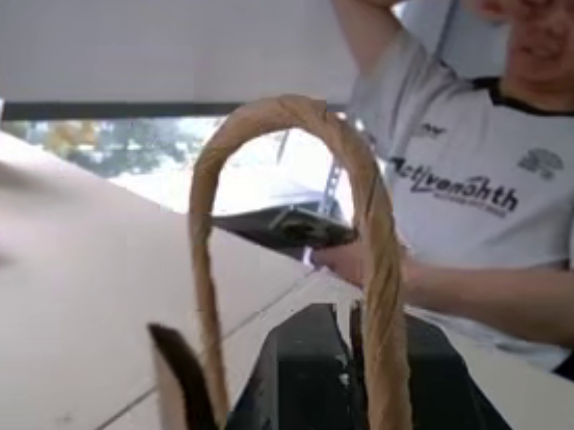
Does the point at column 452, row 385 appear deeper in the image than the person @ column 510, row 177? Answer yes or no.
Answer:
no
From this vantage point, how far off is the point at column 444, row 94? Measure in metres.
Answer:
1.093
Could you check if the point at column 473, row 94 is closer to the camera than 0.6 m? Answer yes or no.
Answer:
no
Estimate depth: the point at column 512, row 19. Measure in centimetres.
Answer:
101.0
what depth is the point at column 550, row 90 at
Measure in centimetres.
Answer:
103.0
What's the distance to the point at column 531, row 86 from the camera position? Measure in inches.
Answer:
40.8
